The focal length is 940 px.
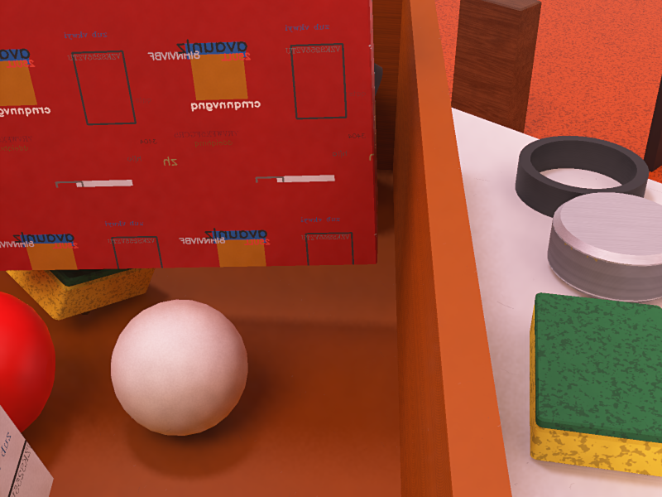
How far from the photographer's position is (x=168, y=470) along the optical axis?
0.453m

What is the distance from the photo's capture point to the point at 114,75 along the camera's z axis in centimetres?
42.4

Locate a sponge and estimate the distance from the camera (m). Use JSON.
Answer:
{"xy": [596, 383], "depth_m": 0.473}

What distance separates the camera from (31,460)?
1.020ft

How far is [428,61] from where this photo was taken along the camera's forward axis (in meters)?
0.454

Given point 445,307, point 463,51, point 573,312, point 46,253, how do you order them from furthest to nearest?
point 463,51 > point 573,312 > point 46,253 > point 445,307

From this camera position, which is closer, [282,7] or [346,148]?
[282,7]

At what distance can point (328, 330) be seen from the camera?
0.549 metres

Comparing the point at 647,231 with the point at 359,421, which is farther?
the point at 647,231

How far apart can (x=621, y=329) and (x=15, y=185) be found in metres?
0.324

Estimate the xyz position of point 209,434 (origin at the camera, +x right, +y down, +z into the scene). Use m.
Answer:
(-0.061, 0.093, 0.475)

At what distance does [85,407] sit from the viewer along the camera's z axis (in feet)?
1.608

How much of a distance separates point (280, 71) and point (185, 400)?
0.513 feet

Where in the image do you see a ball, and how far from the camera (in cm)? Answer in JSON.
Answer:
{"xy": [179, 368], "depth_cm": 43.4}

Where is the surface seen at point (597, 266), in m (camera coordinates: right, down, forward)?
(0.160, 0.011, 0.569)

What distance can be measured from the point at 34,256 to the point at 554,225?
31.5cm

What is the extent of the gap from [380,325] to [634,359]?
144 millimetres

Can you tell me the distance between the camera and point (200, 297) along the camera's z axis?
57.4 cm

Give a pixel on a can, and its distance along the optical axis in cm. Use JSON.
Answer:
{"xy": [609, 246], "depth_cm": 57.0}

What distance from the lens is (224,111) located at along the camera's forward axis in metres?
0.431
